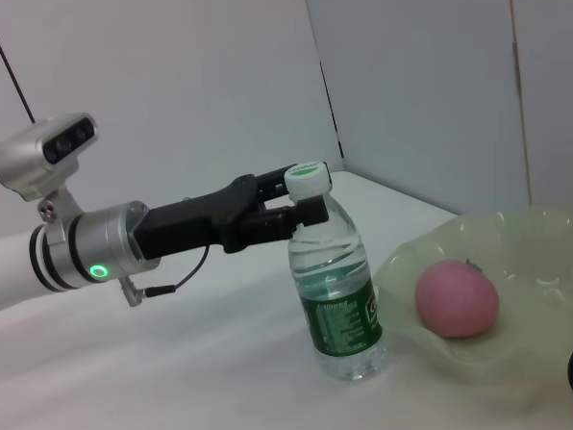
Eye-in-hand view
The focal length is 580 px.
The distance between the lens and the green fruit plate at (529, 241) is 52.3 cm.
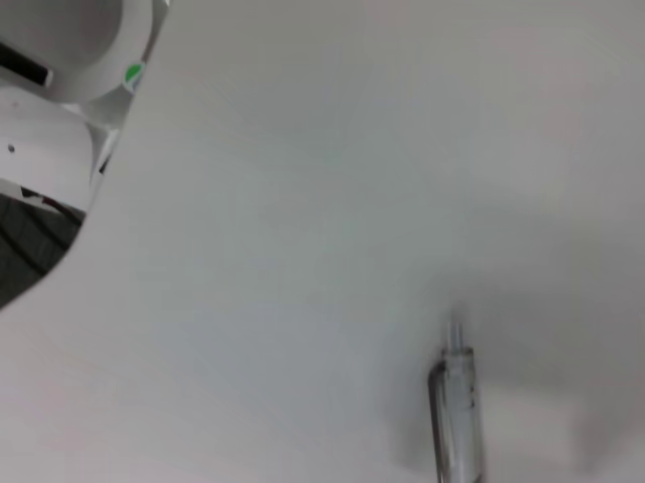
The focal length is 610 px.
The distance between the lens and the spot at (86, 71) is 60.8 cm.
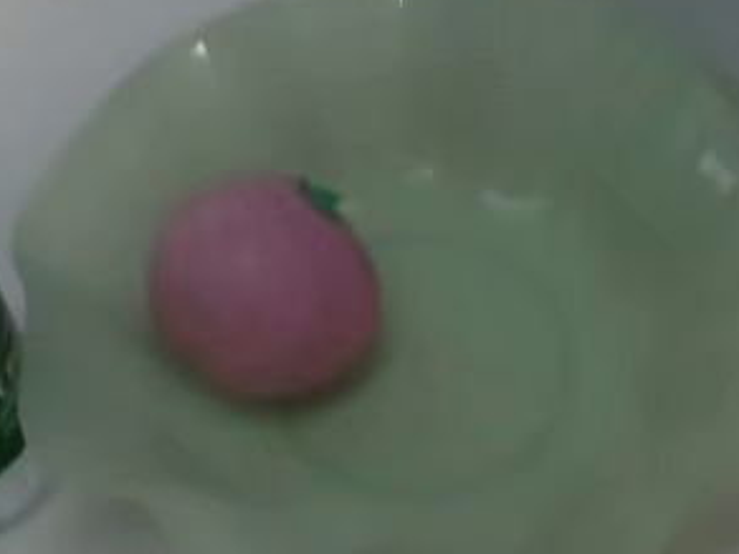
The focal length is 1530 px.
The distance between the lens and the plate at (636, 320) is 45.6 cm.
